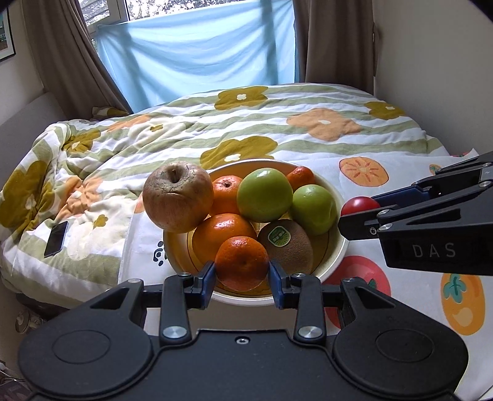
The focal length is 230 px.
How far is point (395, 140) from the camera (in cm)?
68.3
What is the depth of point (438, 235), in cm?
6.4
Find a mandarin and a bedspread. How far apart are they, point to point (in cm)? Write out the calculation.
Mandarin: at (242, 262), depth ≈ 13.1 cm
Bedspread: at (308, 133), depth ≈ 74.8 cm
Gap in the image plane ≈ 38.7 cm
Depth gap = 74.8 - 13.1 = 61.7 cm
Straight-line distance = √(gap in the image plane² + depth gap²) = √(38.7² + 61.7²) = 72.8 cm
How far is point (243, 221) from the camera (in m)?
0.213
